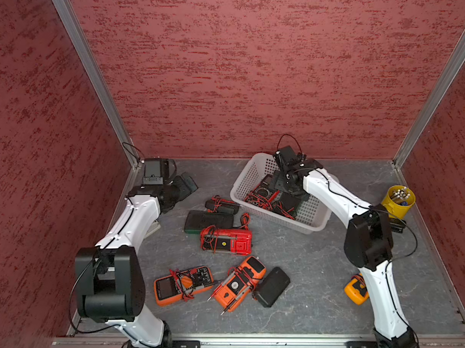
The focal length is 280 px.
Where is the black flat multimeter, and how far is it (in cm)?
(273, 284), 85.6 cm
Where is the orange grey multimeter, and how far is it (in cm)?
(174, 287), 82.9 cm
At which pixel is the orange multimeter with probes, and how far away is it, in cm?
(239, 281), 84.5 cm
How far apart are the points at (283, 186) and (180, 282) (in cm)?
43.7
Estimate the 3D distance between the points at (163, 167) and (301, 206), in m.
0.555
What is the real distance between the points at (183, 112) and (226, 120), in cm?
17.1
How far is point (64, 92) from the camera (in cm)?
81.3
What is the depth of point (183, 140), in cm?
118.8
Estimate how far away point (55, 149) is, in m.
0.766
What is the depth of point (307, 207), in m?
1.068
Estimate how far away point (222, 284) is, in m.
0.840
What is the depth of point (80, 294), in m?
0.456
